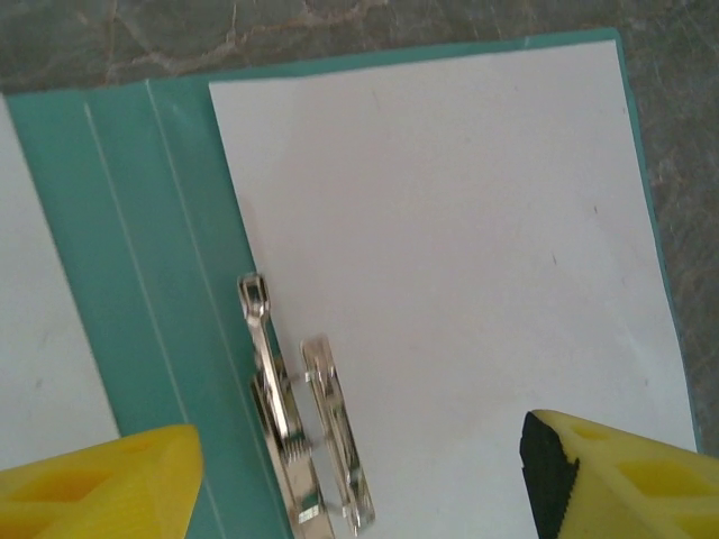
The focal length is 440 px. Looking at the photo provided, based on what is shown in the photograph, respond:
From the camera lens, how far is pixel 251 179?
0.16 meters

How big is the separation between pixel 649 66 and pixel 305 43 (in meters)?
0.20

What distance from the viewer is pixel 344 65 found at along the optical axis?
0.17 m

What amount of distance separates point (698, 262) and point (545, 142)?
0.426ft

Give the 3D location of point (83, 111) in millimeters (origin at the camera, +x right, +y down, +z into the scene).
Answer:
(-87, -51, 141)

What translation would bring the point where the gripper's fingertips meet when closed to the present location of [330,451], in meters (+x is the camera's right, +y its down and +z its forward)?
(-0.010, 0.033, 0.071)

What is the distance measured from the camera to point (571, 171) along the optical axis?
21.9 cm

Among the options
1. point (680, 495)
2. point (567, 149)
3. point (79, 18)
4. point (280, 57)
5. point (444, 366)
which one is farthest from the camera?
point (567, 149)

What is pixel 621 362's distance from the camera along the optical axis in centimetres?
23.1

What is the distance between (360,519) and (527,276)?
0.420 ft

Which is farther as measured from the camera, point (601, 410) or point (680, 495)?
point (601, 410)

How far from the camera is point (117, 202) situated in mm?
144

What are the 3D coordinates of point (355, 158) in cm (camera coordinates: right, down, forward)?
(0.1, -4.5, 17.6)

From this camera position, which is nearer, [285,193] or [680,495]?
[680,495]

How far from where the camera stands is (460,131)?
0.639 ft

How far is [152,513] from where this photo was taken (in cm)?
7.4

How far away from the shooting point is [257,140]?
0.16m

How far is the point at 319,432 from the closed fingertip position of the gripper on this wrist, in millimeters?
80

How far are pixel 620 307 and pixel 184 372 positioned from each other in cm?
21.4

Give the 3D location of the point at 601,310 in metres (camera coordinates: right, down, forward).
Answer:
(0.127, 0.021, 0.225)

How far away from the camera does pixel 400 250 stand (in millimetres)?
183

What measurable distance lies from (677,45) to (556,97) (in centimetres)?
10.1

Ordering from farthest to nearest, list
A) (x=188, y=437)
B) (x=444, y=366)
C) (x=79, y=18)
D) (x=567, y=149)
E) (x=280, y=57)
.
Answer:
(x=567, y=149)
(x=444, y=366)
(x=280, y=57)
(x=79, y=18)
(x=188, y=437)

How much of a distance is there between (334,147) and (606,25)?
171 millimetres

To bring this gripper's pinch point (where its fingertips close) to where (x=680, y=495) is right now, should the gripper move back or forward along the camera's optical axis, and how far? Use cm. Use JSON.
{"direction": "back", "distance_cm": 3.3}

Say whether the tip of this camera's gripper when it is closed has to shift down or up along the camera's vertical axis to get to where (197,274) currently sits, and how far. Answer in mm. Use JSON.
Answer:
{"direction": "up", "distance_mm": 33}

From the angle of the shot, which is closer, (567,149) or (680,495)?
(680,495)
